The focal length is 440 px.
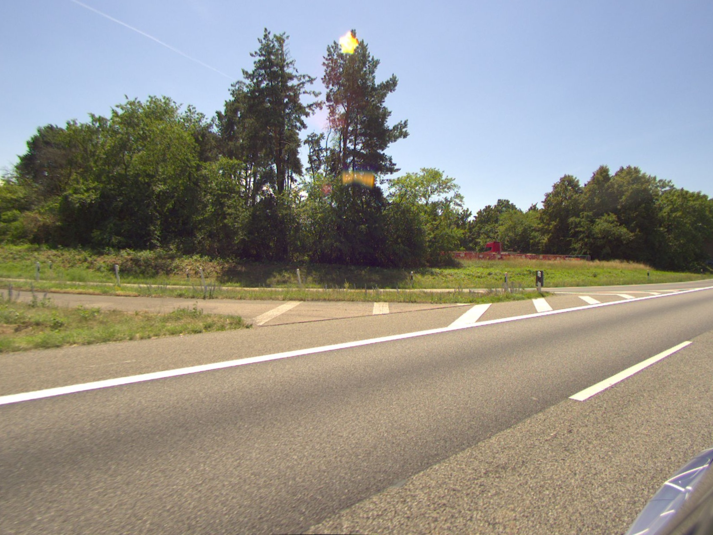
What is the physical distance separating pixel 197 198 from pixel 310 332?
30247 mm

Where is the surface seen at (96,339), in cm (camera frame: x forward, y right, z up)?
(753, -460, -123)

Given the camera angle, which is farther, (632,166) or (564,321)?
(632,166)

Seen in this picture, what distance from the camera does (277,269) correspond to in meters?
30.5

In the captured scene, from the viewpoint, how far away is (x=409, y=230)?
39.5 metres

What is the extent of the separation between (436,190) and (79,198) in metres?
32.2

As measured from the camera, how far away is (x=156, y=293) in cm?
1594

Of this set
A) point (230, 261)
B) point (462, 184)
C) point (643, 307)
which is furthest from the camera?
point (462, 184)

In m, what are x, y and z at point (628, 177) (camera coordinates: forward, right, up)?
(78.20, 45.72, 14.69)

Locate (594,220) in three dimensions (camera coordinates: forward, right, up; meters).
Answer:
(78.17, 40.05, 7.70)

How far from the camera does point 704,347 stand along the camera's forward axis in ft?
27.2

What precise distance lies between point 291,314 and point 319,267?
65.9 feet

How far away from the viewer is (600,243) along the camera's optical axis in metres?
78.8

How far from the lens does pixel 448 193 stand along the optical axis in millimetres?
42976

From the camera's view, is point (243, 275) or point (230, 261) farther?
point (230, 261)

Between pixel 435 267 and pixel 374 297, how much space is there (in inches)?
782

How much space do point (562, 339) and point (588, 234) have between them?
78.7 metres

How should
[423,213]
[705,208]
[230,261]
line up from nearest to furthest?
1. [230,261]
2. [423,213]
3. [705,208]

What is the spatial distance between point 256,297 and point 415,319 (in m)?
6.89

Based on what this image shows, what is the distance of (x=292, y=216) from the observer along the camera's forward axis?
3395cm

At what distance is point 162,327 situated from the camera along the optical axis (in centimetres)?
865

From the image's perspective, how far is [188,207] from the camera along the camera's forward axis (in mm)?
35354

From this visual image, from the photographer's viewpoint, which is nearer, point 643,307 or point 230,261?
point 643,307
